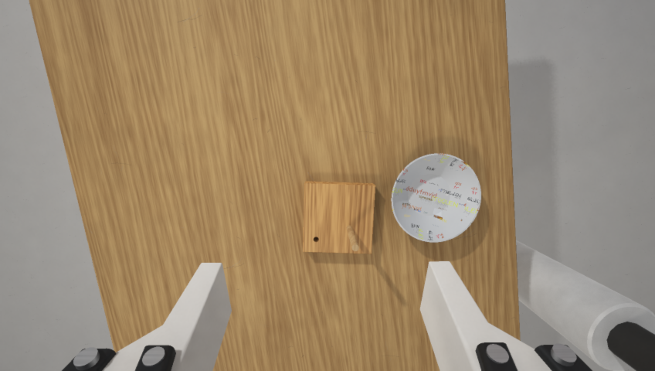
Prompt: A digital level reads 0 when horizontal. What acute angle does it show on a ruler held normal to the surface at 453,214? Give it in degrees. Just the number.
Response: 46

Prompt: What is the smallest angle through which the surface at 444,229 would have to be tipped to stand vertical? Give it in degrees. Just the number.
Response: 44

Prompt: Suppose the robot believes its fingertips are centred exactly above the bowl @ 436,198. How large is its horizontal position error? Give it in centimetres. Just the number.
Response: 12

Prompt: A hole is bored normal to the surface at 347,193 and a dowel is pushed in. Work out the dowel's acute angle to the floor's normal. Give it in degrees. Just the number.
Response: 0

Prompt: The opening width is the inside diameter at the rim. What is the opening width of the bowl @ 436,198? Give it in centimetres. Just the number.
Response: 9

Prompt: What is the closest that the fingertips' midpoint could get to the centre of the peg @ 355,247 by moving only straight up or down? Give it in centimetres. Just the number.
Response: 6

